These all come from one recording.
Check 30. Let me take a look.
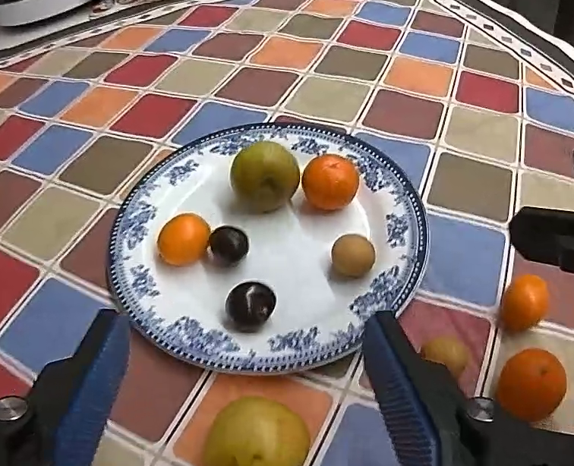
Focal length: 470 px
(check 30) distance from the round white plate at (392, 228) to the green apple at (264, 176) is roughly 9.2 centimetres
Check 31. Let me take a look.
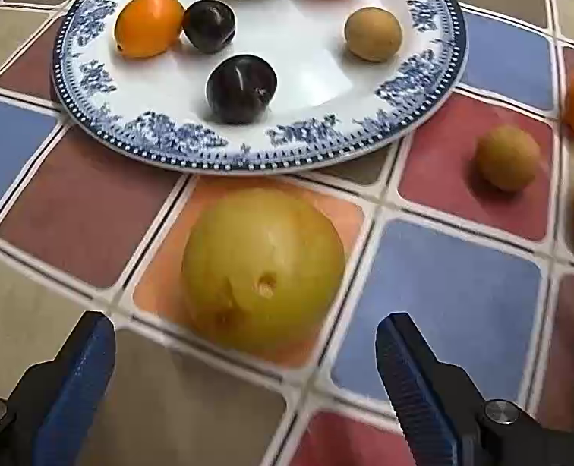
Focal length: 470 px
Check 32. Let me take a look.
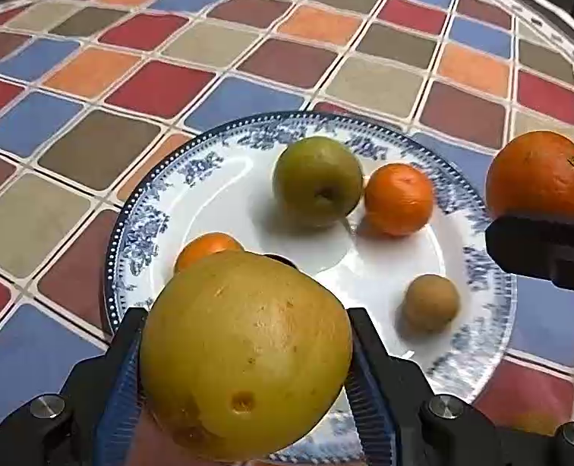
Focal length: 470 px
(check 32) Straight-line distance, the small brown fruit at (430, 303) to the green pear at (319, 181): 8.1 centimetres.
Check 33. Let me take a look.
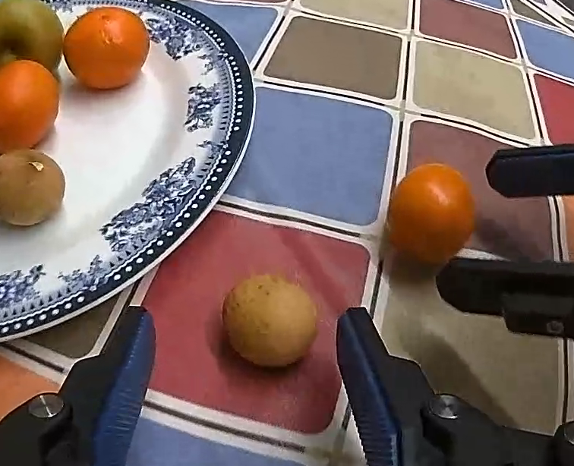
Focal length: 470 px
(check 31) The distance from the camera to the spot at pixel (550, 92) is 20.5 centimetres.
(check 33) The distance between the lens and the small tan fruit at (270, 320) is 11.9 centimetres.
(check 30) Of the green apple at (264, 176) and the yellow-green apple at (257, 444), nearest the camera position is the yellow-green apple.
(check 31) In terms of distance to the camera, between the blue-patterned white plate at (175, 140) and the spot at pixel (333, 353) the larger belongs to the blue-patterned white plate at (175, 140).
